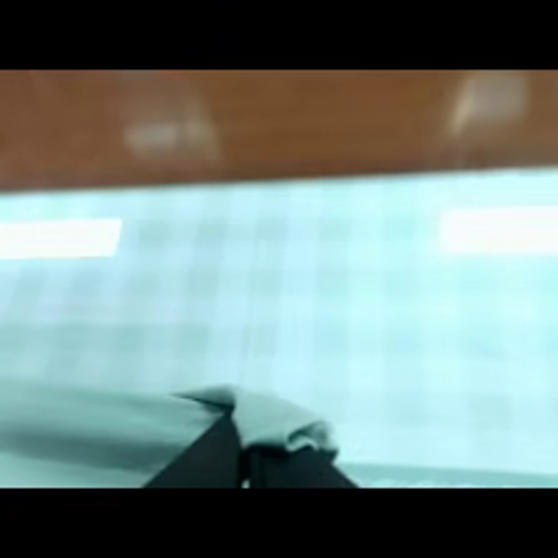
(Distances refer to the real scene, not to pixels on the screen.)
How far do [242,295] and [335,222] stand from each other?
15.0 centimetres

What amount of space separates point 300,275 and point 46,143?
38.5cm

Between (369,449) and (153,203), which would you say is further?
(153,203)

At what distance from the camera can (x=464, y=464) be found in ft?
1.797

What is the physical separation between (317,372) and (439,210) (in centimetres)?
25.8

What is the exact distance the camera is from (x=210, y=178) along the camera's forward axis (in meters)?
0.779

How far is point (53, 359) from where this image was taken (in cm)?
69.1

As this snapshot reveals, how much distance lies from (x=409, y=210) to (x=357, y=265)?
0.331 ft

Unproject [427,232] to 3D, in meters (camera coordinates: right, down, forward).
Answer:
(0.221, -0.092, 0.684)

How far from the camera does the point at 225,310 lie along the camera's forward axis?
68.2 cm

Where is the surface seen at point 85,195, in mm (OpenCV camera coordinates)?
(-223, -163, 815)

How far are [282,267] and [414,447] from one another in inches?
10.23

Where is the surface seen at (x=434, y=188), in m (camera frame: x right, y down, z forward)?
(0.240, -0.152, 0.713)

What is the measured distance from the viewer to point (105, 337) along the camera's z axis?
69.3cm

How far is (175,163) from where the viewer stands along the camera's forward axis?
0.766 m

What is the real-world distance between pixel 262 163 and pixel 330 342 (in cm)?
26.5

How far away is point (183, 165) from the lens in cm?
76.8

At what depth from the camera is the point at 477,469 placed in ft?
1.784

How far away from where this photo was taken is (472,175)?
2.334ft
